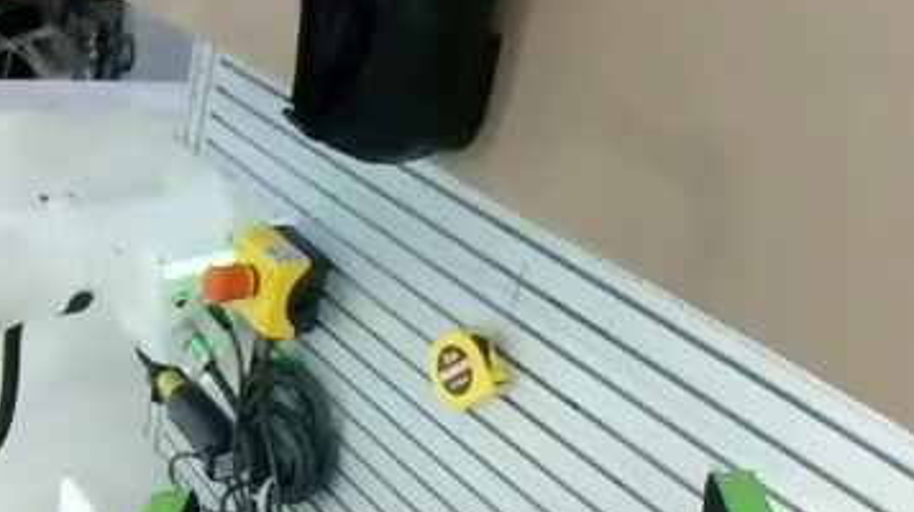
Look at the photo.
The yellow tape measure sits 27.4 inches from the camera.
